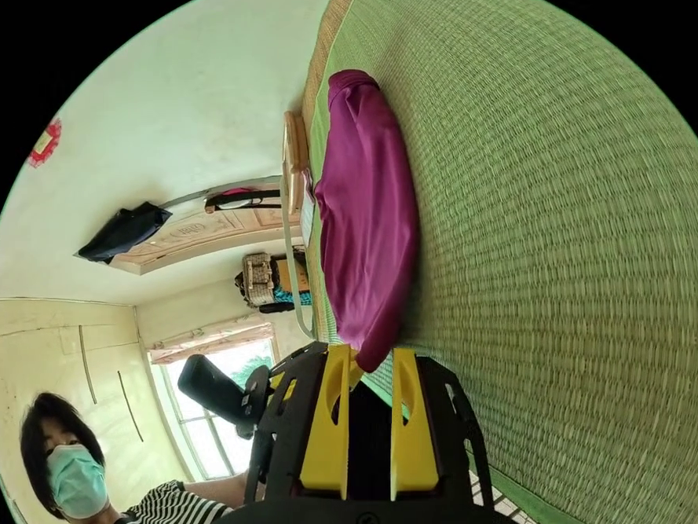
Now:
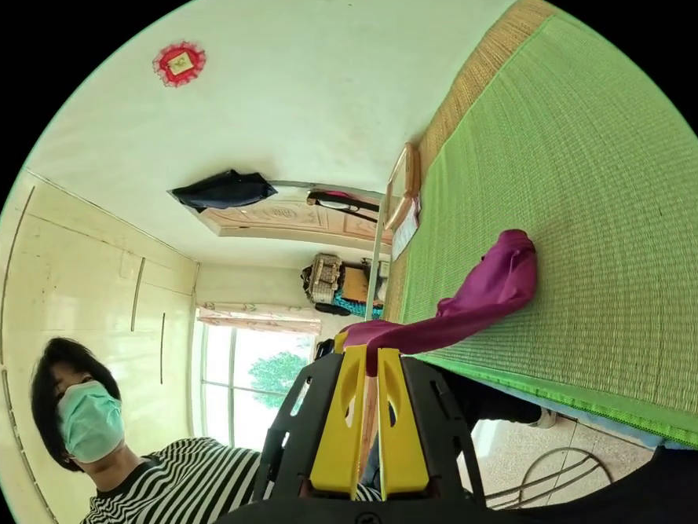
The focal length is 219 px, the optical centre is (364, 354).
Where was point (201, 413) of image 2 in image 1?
[190, 451]
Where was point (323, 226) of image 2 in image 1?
[237, 227]
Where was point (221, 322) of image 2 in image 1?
[175, 357]
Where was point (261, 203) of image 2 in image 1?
[163, 230]
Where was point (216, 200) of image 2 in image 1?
[117, 246]
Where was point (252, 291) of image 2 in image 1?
[194, 315]
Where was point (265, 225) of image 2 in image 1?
[181, 247]
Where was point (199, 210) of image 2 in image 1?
[108, 261]
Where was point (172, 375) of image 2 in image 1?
[149, 428]
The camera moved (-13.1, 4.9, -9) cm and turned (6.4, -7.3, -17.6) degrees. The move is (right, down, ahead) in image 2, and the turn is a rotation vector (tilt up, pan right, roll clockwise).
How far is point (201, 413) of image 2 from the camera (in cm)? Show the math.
Same point in image 1: (190, 451)
Lens distortion: too large to triangulate
Estimated depth ≈ 296.0 cm
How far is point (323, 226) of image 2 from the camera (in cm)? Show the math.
Same point in image 1: (237, 227)
Lens distortion: too large to triangulate
Estimated depth ≈ 172.2 cm
